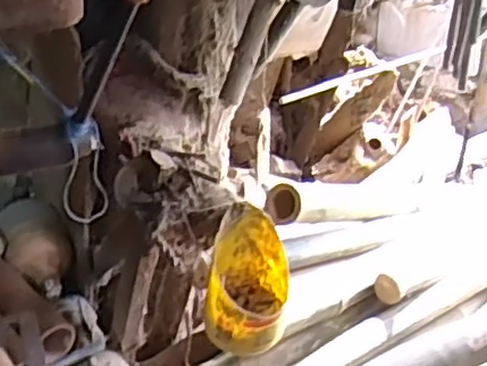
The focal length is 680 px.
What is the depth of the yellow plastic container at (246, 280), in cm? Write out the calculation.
Endpoints: (260, 209), (235, 355)
Real size ≈ 16.9 cm
Size in pixels = √((260 − 235)² + (355 − 209)²) = 148 px
Distance from the camera = focal length × real size / size in pixels = 680 × 16.9 / 148 = 77.6 cm
